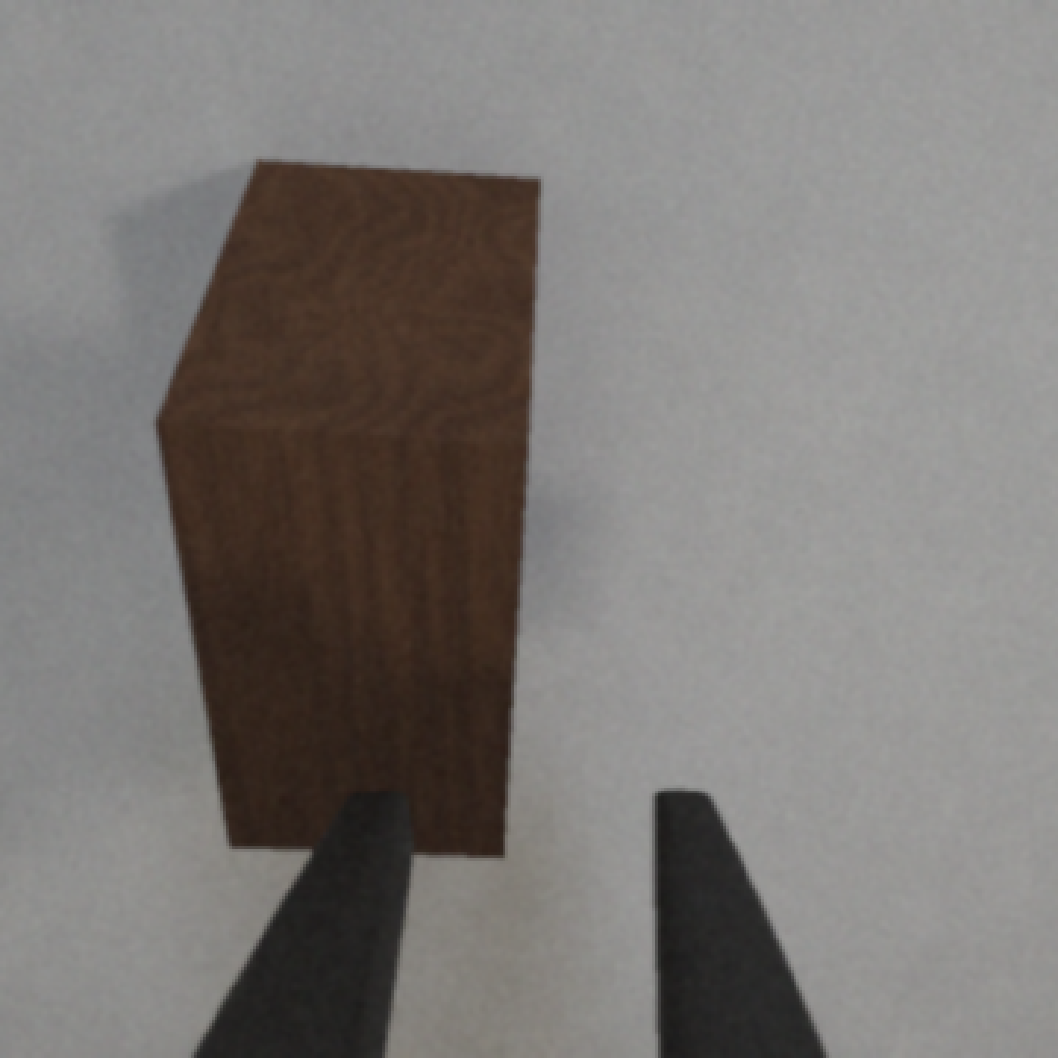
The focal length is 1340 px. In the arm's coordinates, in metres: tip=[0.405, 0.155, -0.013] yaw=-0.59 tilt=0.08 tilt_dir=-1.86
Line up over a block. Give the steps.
Block: pixel (360, 498)
Going straight down, the gripper lands at: (544, 396)
Error right in the picture ~ -0.016 m
Error up in the picture ~ 0.027 m (measured parallel to the ground, though from here the point appears below the landing spot)
Picture right, in the arm's axes = (cos(yaw), sin(yaw)) = (cos(-0.59), sin(-0.59)) = (0.831, -0.556)
Picture up, in the arm's axes = (-sin(yaw), cos(yaw)) = (0.556, 0.831)
Move = error right * picture right + error up * picture up = -0.016 * (0.831, -0.556) + 0.027 * (0.556, 0.831) = (0.002, 0.031) m
Target = tip + move = (0.405, 0.155) + (0.002, 0.031) = (0.407, 0.186) m
Distance to move = sqrt(0.002**2 + 0.031**2) = 0.031 m
Lined up before moving (within 0.02 m)? 0.031 >= 0.02, so no
